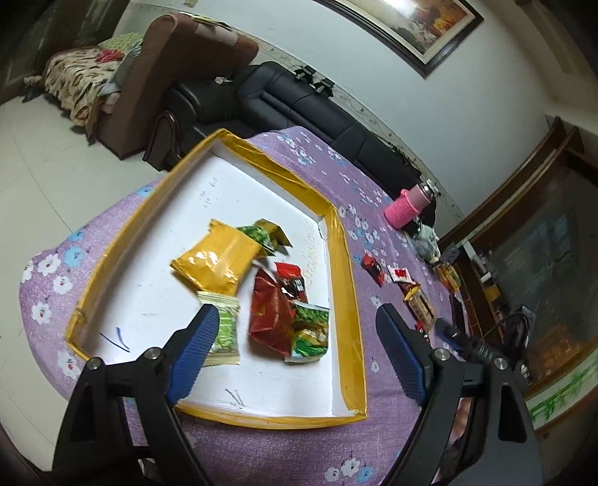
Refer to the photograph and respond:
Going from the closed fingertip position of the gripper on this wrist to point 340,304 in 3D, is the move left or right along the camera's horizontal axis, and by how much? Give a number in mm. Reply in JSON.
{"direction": "right", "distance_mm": 52}

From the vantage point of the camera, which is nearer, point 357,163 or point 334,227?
point 334,227

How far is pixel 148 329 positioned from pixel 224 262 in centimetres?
8.0

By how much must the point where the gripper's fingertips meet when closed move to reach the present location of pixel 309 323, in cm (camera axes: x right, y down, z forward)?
(1.1, 3.1, 5.8)

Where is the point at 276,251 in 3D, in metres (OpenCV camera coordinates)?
(-0.023, 0.006, 0.271)

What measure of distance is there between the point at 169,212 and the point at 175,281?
0.07 m

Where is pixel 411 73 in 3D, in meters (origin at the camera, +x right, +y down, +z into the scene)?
(0.859, -1.296, 1.196)

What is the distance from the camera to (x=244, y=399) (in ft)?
0.47

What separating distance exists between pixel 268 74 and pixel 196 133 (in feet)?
2.30

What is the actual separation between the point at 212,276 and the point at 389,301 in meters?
0.32

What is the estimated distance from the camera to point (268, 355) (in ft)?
0.59

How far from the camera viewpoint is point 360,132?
55.94 inches

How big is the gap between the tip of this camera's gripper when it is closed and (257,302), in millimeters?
70

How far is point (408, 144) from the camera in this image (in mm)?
1540

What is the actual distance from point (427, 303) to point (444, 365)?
436 millimetres

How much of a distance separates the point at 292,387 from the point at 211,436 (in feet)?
0.28

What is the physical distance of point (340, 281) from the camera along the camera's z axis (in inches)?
11.16

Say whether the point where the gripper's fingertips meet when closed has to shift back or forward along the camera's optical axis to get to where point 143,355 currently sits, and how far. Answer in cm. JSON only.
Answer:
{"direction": "back", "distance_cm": 6.6}

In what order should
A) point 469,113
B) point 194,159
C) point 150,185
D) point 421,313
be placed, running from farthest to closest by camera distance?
point 469,113 > point 421,313 > point 194,159 > point 150,185

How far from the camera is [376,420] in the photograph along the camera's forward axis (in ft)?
0.66

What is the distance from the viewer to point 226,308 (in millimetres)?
159

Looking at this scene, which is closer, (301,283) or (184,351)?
(184,351)

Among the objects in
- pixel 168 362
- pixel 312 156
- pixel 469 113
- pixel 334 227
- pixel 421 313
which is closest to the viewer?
pixel 168 362

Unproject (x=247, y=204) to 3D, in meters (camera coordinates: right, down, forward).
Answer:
(-0.063, -0.053, 0.285)

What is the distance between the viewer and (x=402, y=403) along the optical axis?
244 millimetres

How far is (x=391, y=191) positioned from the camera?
1.56m

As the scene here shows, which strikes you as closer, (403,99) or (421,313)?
(421,313)
